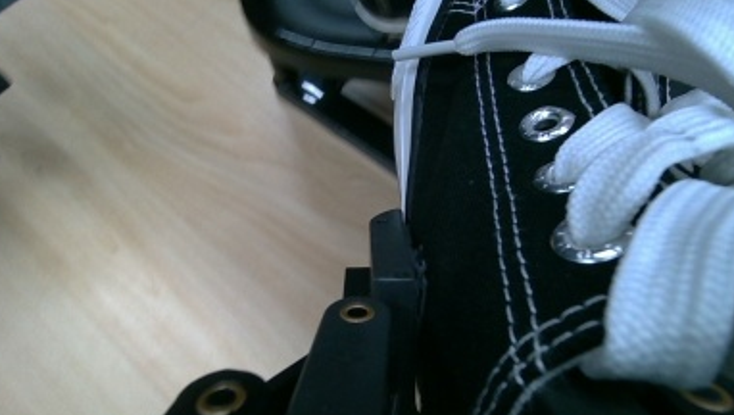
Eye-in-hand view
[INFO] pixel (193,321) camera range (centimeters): 29
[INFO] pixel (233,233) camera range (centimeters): 31
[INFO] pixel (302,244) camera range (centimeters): 30
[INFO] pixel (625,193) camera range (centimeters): 7
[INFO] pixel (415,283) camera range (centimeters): 8
